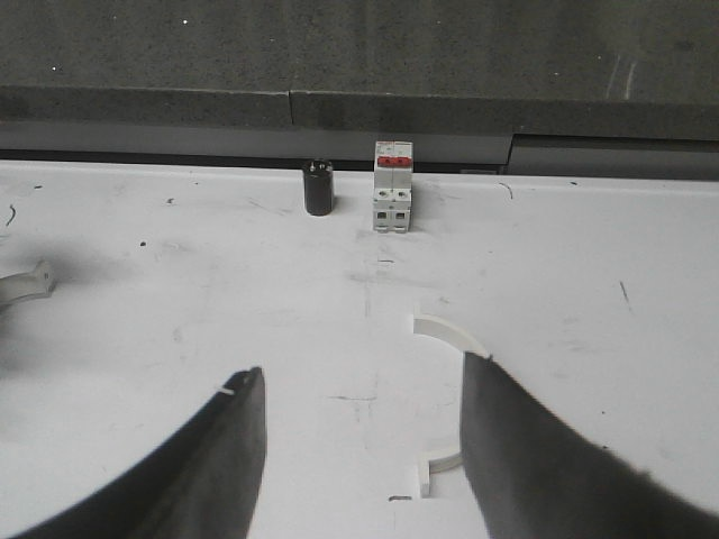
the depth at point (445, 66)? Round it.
57 centimetres.
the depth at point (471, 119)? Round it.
54 centimetres.
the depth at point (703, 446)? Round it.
38 centimetres.
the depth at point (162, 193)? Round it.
58 centimetres.
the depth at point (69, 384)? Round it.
42 centimetres.
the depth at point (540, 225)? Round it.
54 centimetres.
